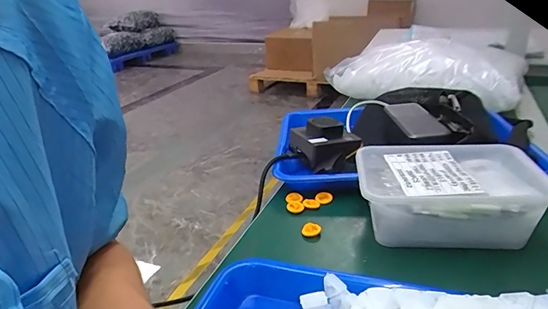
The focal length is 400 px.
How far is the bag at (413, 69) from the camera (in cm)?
76.6
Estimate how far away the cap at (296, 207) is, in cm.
46.6
